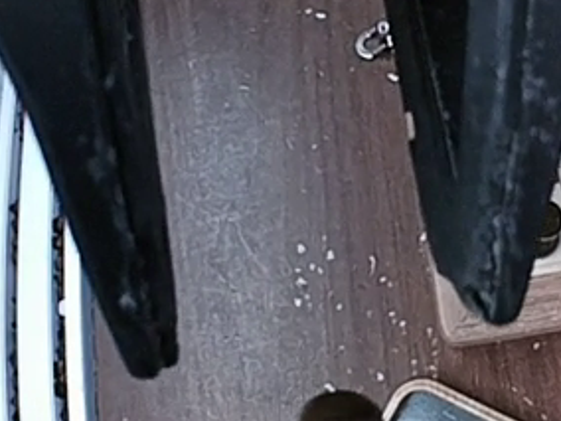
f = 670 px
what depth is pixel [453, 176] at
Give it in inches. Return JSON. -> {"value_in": 3}
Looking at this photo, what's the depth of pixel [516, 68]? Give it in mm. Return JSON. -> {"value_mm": 66}
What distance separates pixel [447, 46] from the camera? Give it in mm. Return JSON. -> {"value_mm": 94}
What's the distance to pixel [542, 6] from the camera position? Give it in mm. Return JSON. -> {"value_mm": 63}
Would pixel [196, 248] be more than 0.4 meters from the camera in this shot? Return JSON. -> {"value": false}
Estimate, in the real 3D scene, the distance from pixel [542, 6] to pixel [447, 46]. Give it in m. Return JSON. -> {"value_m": 0.03}
